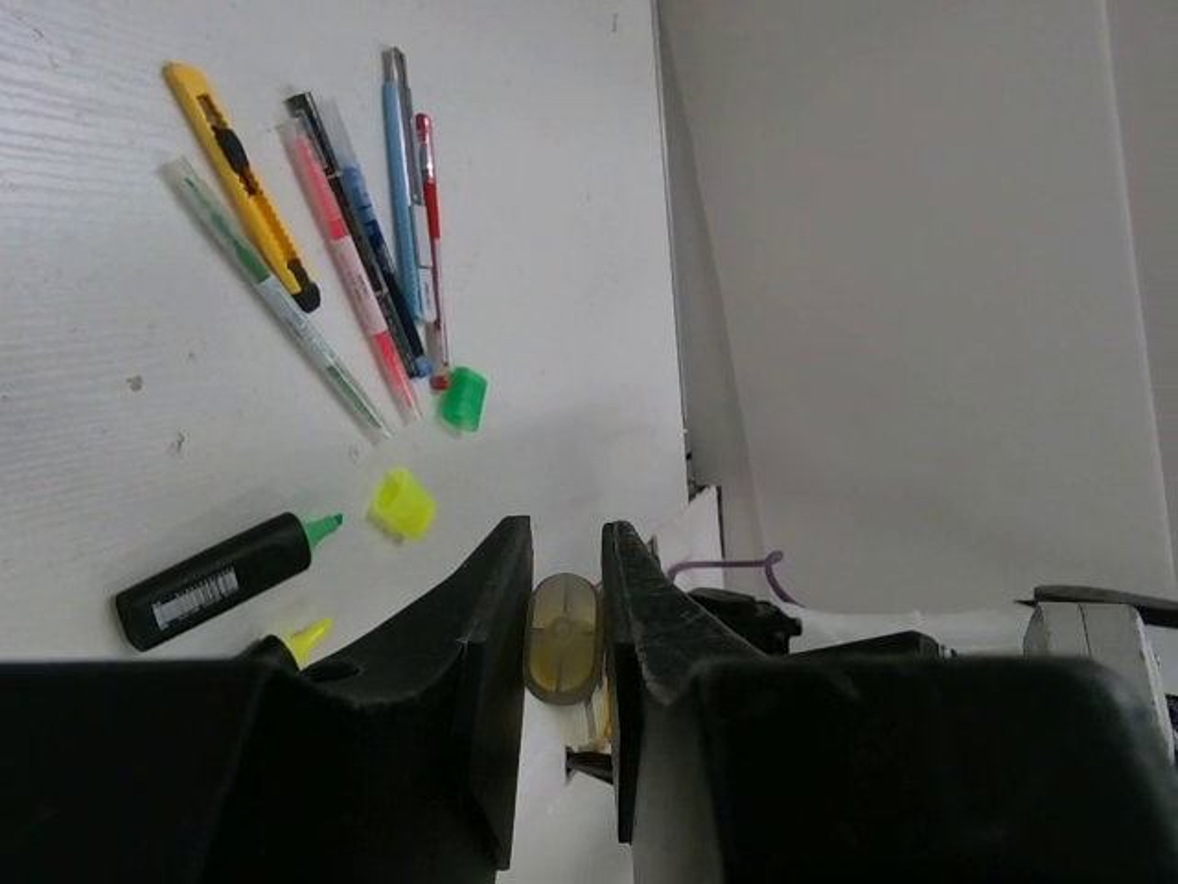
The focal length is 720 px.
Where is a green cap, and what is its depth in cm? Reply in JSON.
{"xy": [461, 406], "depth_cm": 41.2}
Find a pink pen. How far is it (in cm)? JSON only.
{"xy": [291, 129], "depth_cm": 31.9}
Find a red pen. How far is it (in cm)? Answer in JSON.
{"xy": [435, 332], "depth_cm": 40.1}
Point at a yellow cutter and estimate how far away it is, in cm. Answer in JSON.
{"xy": [194, 93], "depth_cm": 27.3}
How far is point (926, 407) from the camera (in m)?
0.78
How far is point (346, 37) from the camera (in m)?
0.35
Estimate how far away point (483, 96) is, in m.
0.45
